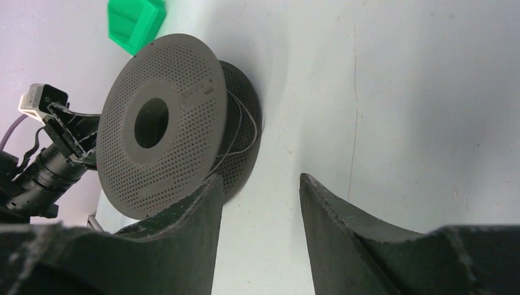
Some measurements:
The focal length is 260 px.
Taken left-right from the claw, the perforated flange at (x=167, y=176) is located 8.6 cm to the left.
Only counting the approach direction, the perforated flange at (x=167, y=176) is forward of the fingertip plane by 5.1 cm.
